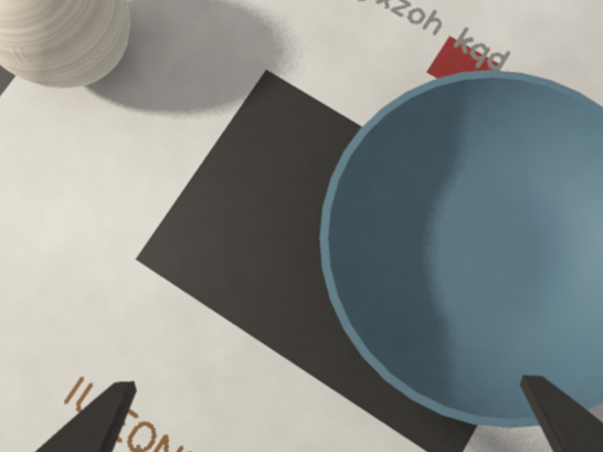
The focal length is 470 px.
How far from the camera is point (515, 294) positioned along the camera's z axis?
0.627ft

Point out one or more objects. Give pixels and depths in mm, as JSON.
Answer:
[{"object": "ball", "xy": [49, 21], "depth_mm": 169}, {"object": "bowl", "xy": [498, 245], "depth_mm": 195}]

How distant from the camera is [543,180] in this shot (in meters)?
0.195

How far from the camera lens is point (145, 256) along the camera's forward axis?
205mm

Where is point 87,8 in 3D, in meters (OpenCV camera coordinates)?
(-0.078, -0.080, 0.175)

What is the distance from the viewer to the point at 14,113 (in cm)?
21.8

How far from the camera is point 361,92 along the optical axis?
0.213m

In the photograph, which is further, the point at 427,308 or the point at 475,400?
the point at 427,308

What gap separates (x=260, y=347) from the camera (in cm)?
19.6

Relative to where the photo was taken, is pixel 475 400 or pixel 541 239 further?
pixel 541 239

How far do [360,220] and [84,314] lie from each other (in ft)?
0.406

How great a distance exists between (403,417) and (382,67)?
15.3 centimetres

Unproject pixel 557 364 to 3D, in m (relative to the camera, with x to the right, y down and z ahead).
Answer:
(0.097, 0.053, 0.174)

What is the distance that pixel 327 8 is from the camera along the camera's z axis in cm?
22.0

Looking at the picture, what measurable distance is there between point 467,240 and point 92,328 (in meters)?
0.164

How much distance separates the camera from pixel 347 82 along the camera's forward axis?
214 millimetres

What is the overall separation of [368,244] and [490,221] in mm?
54
